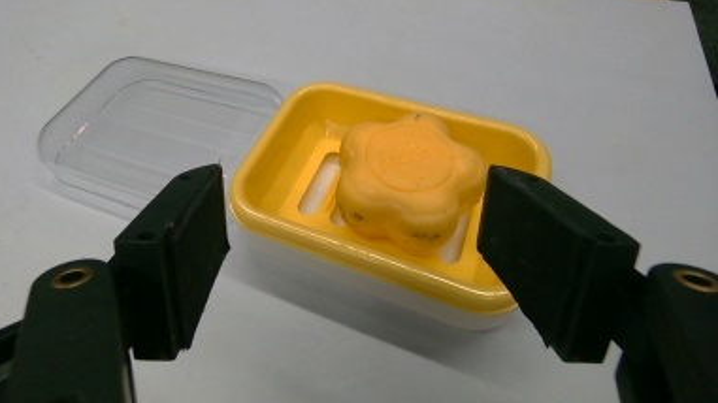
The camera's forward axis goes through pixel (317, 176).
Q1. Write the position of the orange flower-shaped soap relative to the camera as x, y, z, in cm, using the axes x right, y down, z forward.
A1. (3.8, 0.3, 16.4)

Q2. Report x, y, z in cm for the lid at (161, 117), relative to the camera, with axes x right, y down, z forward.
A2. (-10.1, -3.8, 26.4)

